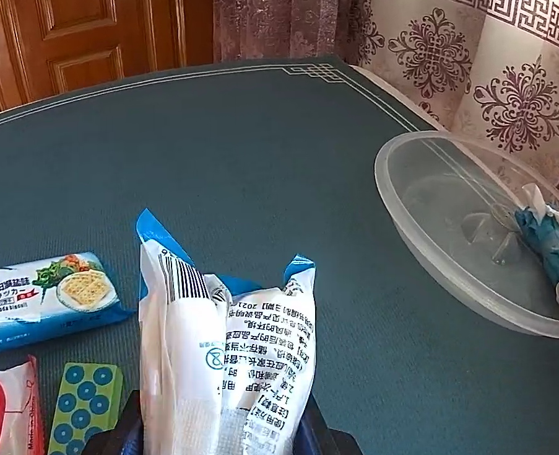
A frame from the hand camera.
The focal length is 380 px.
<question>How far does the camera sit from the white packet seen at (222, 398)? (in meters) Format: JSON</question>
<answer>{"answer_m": 0.085}</answer>
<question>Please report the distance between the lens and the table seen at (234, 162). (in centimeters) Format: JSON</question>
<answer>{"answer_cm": 32.7}</answer>
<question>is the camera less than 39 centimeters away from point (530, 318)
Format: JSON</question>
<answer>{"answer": true}</answer>
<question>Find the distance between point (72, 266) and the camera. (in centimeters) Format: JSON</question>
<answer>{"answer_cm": 18.8}</answer>
